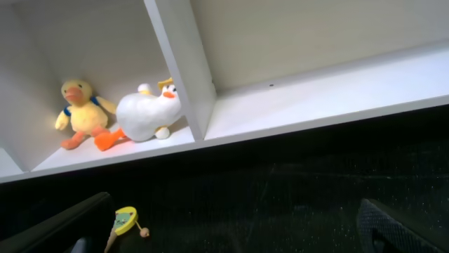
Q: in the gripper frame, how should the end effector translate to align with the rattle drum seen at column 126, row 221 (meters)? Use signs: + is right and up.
-0.144, -0.202
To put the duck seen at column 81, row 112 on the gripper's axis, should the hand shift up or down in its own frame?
down
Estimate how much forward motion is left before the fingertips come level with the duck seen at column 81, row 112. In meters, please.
0.316
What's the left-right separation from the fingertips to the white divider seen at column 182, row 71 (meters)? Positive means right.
-0.056
